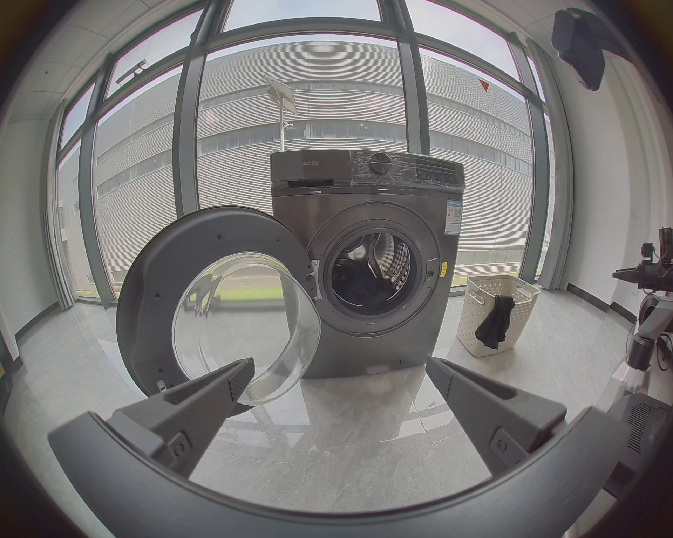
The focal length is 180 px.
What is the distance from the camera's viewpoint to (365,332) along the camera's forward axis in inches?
24.89

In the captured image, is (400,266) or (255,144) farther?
(255,144)

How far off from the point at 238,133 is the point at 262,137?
16.8 cm

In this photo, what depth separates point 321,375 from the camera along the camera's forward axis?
69.4 centimetres

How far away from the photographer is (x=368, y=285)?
696mm

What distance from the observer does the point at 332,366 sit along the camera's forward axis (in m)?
0.68

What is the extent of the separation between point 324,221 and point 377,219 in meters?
0.15

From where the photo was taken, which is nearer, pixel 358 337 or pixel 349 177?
pixel 349 177

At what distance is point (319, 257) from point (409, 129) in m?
1.05

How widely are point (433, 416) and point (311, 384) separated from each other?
0.50 meters

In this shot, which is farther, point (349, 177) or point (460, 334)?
point (460, 334)

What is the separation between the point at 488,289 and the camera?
0.85m

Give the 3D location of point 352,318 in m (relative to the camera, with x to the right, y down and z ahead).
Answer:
(0.056, 0.167, 0.611)

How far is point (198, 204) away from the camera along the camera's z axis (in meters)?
1.01

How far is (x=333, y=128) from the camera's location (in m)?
0.93

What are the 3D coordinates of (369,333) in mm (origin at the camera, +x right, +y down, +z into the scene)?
(120, 235, 635)

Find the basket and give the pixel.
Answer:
(525, 308)

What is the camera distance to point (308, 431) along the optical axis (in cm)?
49.4
